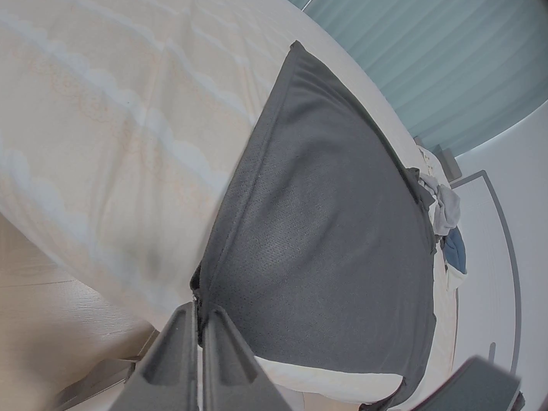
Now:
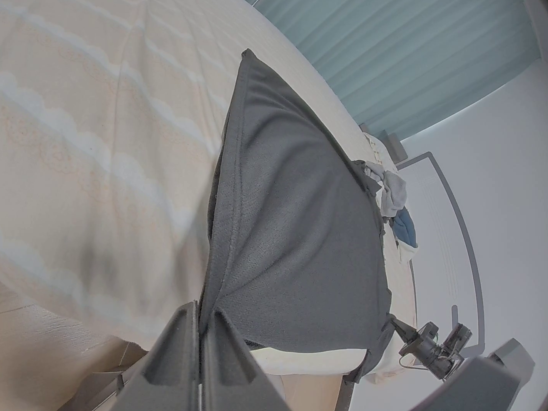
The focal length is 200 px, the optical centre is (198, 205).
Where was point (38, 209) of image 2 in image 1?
[68, 149]
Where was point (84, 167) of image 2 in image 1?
[120, 118]
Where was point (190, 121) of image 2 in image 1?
[233, 95]
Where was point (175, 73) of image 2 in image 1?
[220, 54]
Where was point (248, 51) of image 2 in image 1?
[297, 43]
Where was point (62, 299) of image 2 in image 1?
[74, 246]
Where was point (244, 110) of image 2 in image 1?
[287, 91]
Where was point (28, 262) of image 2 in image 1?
[47, 200]
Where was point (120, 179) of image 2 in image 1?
[154, 133]
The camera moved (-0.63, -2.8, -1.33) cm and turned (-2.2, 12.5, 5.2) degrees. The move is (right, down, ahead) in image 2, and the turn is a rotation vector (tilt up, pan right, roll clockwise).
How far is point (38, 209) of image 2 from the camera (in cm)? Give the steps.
Match in image 1: (68, 149)
Lens distortion: too large to triangulate
Depth by eye ≈ 8.9 cm
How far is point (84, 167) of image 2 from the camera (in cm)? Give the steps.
Match in image 1: (120, 118)
Lens distortion: too large to triangulate
Depth by eye ≈ 10.7 cm
